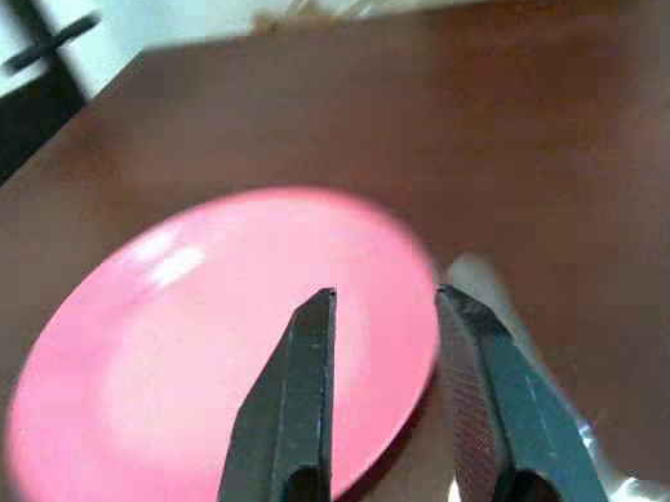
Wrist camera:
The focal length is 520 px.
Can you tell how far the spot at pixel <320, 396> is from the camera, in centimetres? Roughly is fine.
7 centimetres.
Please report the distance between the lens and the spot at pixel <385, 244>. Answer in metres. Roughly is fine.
0.28 metres.
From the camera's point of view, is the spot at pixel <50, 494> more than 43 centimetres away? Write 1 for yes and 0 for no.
0
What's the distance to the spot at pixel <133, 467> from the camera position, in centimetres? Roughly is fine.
23 centimetres.
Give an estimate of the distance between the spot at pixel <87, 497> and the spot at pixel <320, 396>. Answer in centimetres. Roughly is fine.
19 centimetres.
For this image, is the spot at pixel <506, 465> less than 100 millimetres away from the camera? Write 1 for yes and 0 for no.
1
